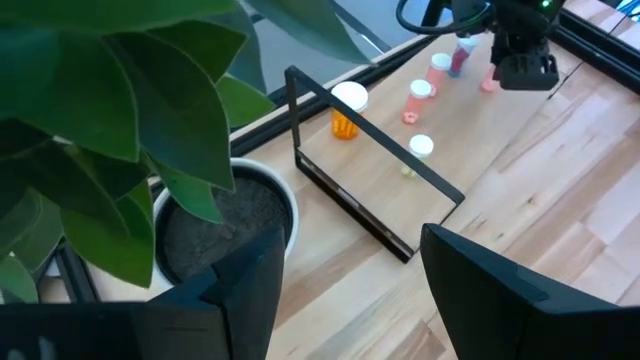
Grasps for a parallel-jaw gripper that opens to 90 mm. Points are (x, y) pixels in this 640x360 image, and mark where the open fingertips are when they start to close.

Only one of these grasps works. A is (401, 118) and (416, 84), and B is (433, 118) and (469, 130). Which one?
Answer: A

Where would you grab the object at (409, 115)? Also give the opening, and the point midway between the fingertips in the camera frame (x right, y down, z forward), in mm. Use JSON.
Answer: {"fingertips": [[398, 97], [432, 109]], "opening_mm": 47, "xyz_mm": [122, -106, 431]}

